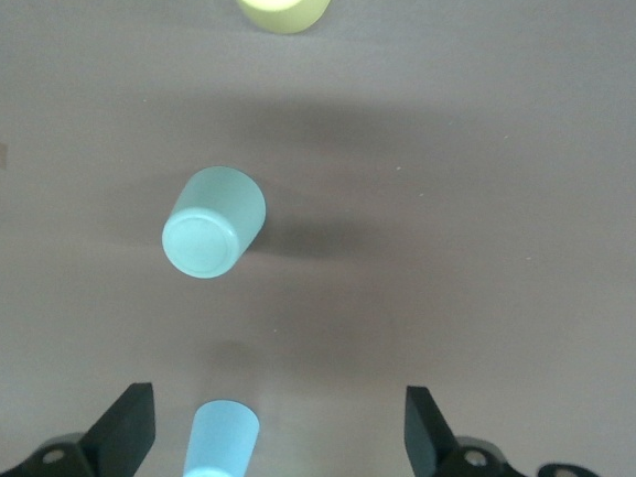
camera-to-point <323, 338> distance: 437 millimeters
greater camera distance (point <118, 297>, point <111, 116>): point <118, 297>
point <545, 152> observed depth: 359 millimeters
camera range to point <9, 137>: 358 millimeters
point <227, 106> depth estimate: 347 millimeters
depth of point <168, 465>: 518 millimeters
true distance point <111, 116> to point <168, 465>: 417 millimeters
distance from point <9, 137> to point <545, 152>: 455 millimeters
